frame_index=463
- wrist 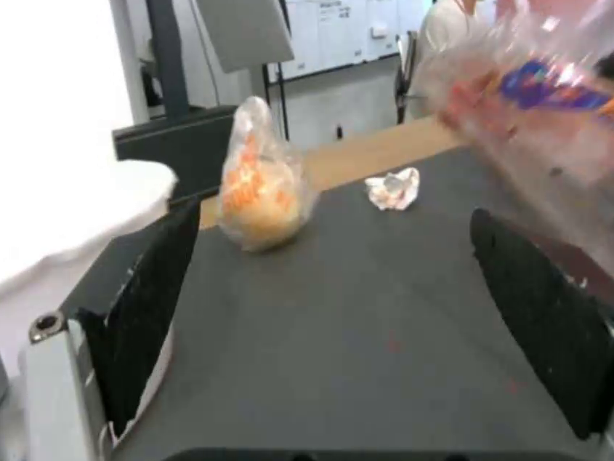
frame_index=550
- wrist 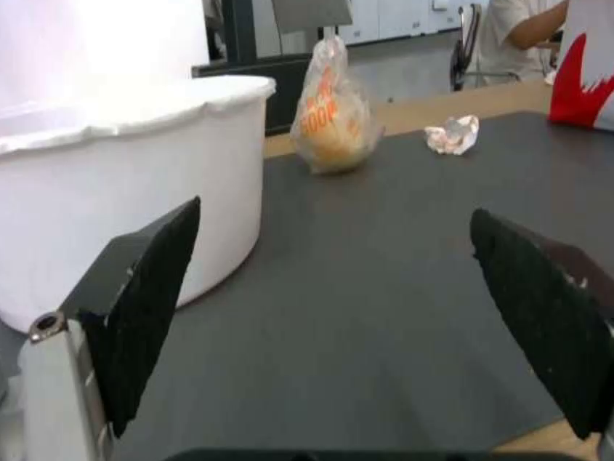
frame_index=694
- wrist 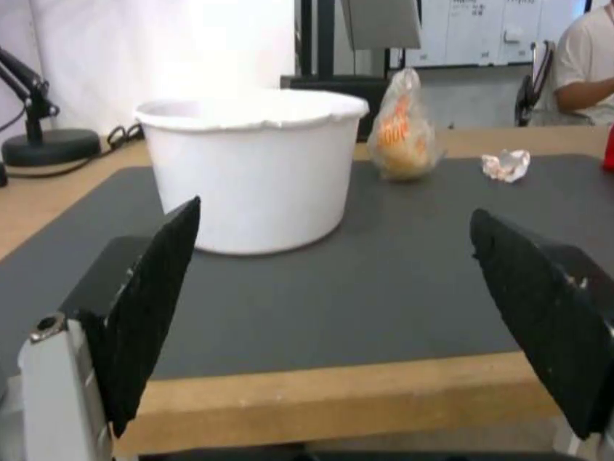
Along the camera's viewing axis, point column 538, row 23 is 111.7 inches out.
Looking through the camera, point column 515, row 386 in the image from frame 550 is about 6.0 inches away.
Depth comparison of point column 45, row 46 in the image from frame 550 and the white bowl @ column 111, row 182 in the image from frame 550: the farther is point column 45, row 46 in the image from frame 550.
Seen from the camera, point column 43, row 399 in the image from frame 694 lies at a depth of 2.4 inches.
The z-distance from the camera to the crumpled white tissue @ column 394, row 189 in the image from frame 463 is 15.0 inches.
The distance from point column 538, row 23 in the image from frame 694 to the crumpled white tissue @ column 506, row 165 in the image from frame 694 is 122.6 inches.
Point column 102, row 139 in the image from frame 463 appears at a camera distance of 23.5 inches.
